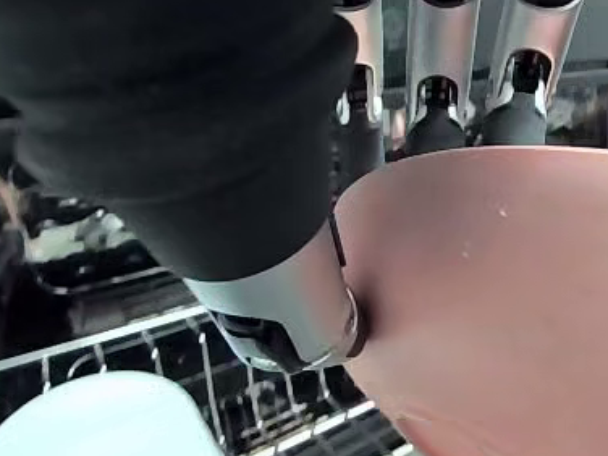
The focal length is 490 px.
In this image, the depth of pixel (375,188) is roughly 4.2 inches.
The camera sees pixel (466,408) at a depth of 3.8 inches.
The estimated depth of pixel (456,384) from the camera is 3.8 inches.
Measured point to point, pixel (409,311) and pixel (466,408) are 0.9 inches apart.
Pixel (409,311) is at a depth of 4.0 inches.
